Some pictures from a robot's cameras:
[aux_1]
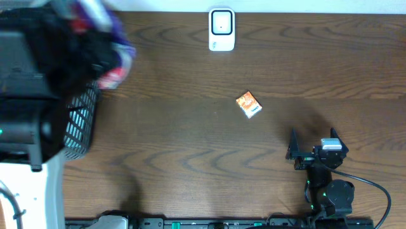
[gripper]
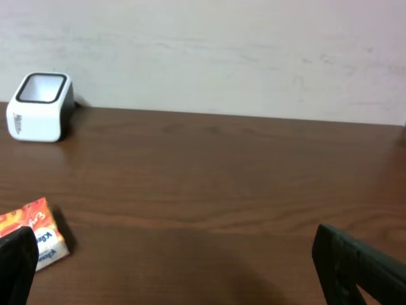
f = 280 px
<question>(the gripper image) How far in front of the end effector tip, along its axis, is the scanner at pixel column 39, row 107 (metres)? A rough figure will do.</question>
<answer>0.36</answer>
